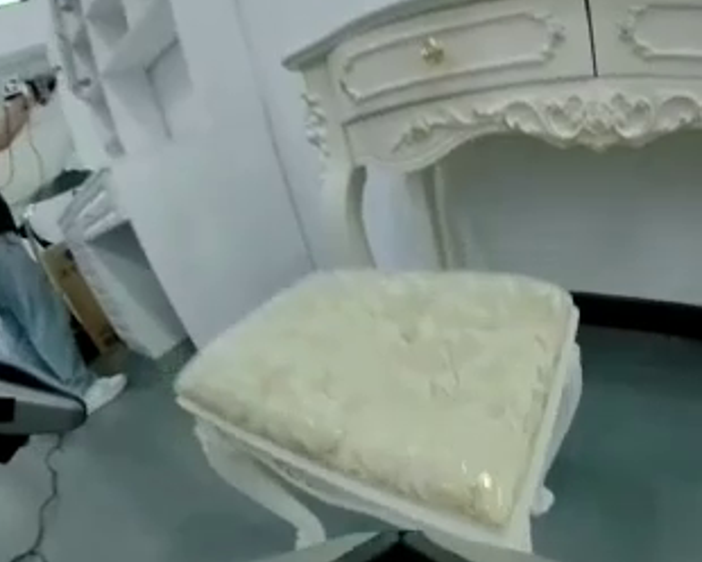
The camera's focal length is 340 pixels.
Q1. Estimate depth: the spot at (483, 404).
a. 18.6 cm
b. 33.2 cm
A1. a

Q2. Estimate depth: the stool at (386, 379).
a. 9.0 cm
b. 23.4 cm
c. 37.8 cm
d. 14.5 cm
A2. b

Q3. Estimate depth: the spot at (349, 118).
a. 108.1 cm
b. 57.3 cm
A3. b

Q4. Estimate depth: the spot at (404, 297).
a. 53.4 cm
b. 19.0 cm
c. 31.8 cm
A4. c

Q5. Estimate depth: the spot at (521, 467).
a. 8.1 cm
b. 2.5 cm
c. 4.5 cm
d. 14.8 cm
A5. d

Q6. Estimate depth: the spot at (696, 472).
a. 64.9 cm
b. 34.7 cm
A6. b

